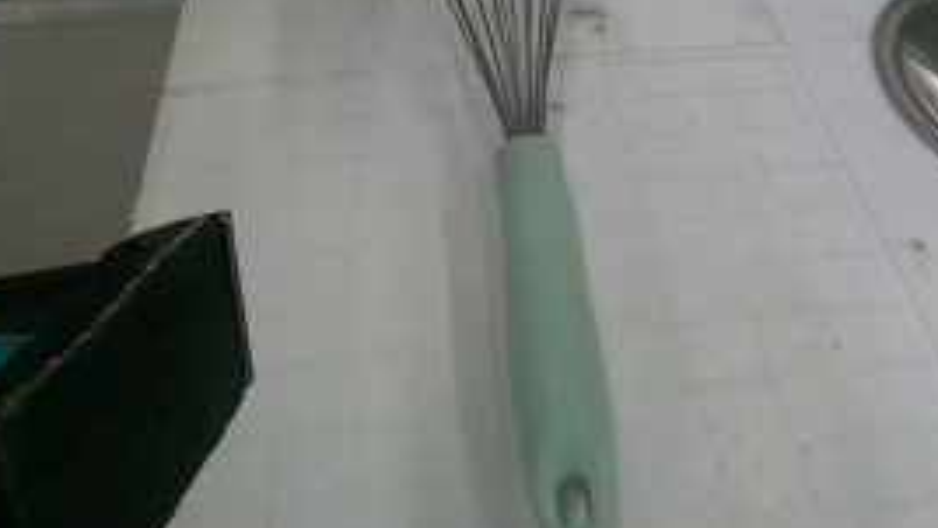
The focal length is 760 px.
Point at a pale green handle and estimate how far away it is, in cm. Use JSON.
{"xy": [558, 375], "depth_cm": 19.8}
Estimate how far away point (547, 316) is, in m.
0.208
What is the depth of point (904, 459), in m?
0.209
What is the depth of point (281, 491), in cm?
19.9
